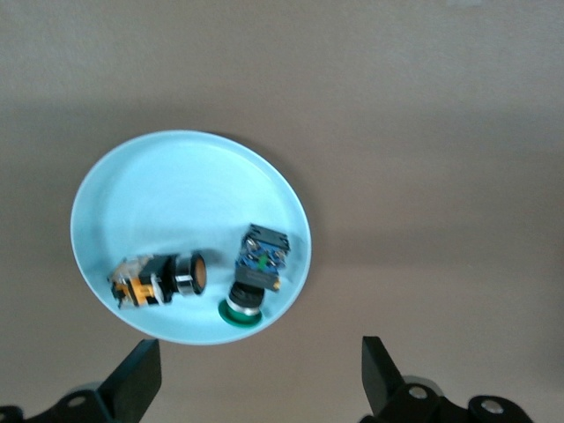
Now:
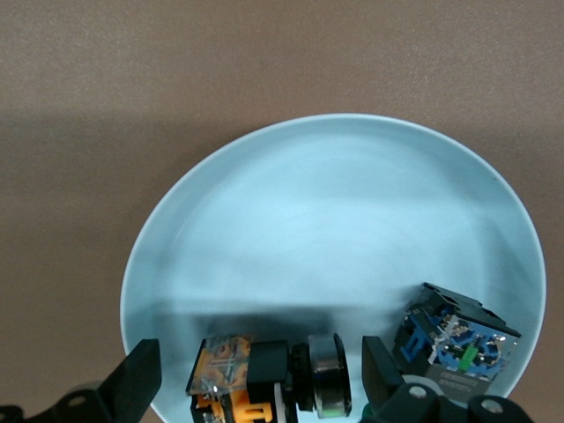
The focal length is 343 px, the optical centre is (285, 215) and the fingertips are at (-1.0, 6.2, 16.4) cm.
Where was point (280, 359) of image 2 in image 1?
[160, 264]
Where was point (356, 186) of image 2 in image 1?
[204, 168]
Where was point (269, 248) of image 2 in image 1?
[159, 200]
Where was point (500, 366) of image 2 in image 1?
[282, 267]
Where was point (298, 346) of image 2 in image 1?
[173, 258]
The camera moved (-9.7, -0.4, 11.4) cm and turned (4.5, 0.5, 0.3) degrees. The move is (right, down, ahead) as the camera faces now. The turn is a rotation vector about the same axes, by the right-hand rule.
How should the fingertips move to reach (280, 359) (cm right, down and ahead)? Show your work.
In image 1: (160, 264)
Lens distortion: small
Corrected for the turn = (160, 264) rotated by (-4.5, -0.5, -0.3) degrees = (155, 293)
Shift in x = 155 - 280 = -125 px
Pixels from centre = 155 - 285 = -130 px
Depth = (focal length · move right - pixels from centre · move ahead) / shift = (343 · (-9.7) - (-130) · 11.4) / (-125) = (-3327.1 - (-1482)) / (-125) = -1845.1 / (-125) = 14.8 cm
Right of the camera = (x - centre x) · depth / focal length = (280 - 285) · 14.8 / 343 = -0.2 cm
Down from the camera = (y - centre y) · depth / focal length = (359 - 215) · 14.8 / 343 = 6.2 cm
Offset = (right, down, depth) - fingertips = (-0.2, 6.2, 14.8) - (-1.0, 6.2, 16.4) = (0.8, 0.0, -1.6) cm
Between the fingers? yes
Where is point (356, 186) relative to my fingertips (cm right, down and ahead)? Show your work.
In image 1: (204, 168)
Lens distortion: small
Corrected for the turn = (204, 168) rotated by (-4.5, -0.5, -0.3) degrees = (201, 196)
Shift in x = 201 - 356 = -155 px
Pixels from centre = 201 - 285 = -84 px
Depth = (focal length · move right - pixels from centre · move ahead) / shift = (343 · (-9.7) - (-84) · 11.4) / (-155) = (-3327.1 - (-957.6)) / (-155) = -2369.5 / (-155) = 15.3 cm
Right of the camera = (x - centre x) · depth / focal length = (356 - 285) · 15.3 / 343 = 3.2 cm
Down from the camera = (y - centre y) · depth / focal length = (186 - 215) · 15.3 / 343 = -1.3 cm
Offset = (right, down, depth) - fingertips = (3.2, -1.3, 15.3) - (-1.0, 6.2, 16.4) = (4.2, -7.5, -1.1) cm
Between the fingers? no
